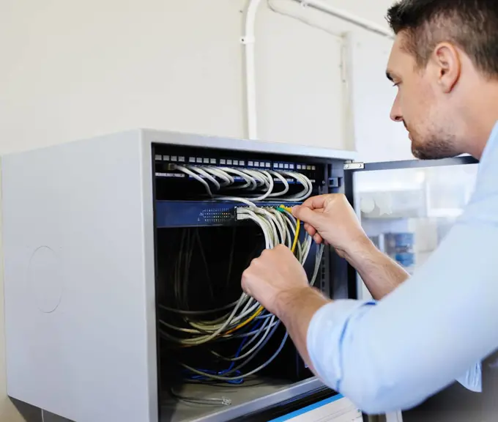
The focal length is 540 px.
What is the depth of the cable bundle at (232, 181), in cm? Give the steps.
Edge pixels: (171, 168), (308, 178)
Physical size ≈ 25.7 cm
Size in pixels = √((308 − 171)² + (178 − 168)²) = 137 px
Distance from the camera = focal length × physical size ÷ size in pixels = 540 × 25.7 ÷ 137 = 101.3 cm
